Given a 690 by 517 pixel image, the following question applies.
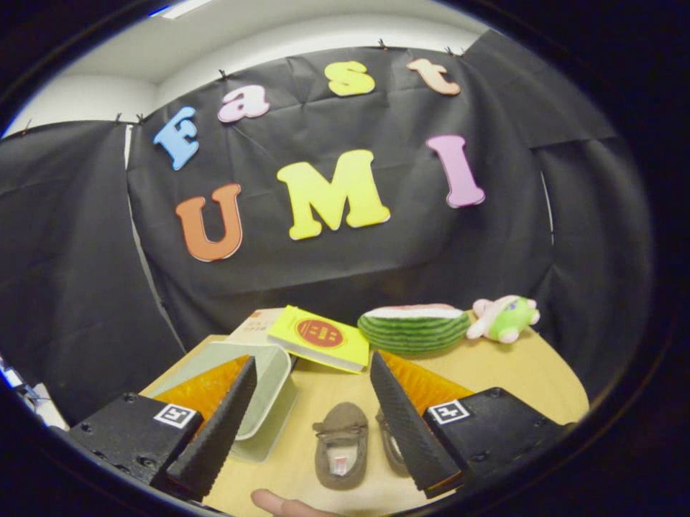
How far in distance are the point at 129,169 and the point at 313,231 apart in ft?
3.799

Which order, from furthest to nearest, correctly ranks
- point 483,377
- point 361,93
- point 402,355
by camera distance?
point 361,93 → point 402,355 → point 483,377

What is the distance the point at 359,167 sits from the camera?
2.461ft

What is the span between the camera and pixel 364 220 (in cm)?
77.9

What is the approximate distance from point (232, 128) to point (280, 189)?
0.424m

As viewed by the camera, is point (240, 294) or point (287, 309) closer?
point (287, 309)

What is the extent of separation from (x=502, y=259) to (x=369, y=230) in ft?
1.865

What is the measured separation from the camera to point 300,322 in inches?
23.39

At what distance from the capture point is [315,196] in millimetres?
775

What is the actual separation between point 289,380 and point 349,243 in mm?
533

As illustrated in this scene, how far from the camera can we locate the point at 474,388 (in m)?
0.359

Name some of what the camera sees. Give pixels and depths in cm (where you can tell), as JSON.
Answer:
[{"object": "storage box", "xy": [267, 391]}, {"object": "yellow book", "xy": [321, 337], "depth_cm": 55.7}, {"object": "small plush", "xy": [504, 317]}, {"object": "table", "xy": [512, 373]}, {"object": "watermelon-slice toy", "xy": [415, 329], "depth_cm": 50.0}]

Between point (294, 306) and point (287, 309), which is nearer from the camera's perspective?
point (287, 309)

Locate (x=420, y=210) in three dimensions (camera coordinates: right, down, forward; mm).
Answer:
(263, -186, 755)

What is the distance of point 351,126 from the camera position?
2.364 feet

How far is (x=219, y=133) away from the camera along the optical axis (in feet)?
2.455

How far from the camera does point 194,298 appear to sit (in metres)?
0.856

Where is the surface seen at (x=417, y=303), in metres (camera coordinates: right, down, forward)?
(0.276, 0.188, 0.819)
